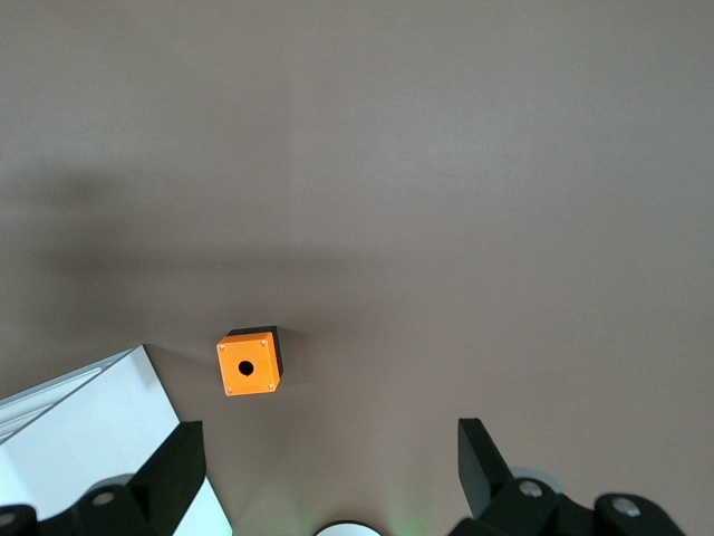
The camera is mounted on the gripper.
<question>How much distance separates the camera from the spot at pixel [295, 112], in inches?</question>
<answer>The camera is 23.3 inches from the spot at pixel [295, 112].</answer>
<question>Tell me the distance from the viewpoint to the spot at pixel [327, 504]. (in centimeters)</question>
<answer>Close to 70.4 centimeters.</answer>
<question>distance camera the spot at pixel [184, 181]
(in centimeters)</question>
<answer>Approximately 61.6 centimeters.</answer>
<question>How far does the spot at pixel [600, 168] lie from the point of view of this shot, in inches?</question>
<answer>Roughly 23.2 inches from the viewpoint.</answer>
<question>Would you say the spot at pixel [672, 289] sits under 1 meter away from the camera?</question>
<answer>Yes</answer>
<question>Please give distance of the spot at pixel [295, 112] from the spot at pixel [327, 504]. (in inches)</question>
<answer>Roughly 24.1 inches in a straight line.</answer>
